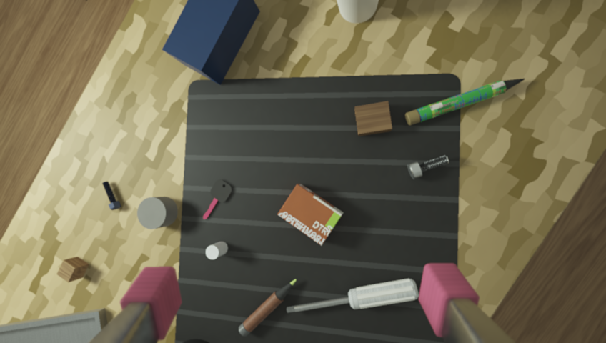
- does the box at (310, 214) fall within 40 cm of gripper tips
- Yes.
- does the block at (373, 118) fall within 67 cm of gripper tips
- Yes.
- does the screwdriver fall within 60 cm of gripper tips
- Yes.
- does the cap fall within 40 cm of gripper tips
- Yes.
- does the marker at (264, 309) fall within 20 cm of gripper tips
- No.
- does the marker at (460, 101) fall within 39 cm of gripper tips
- Yes.
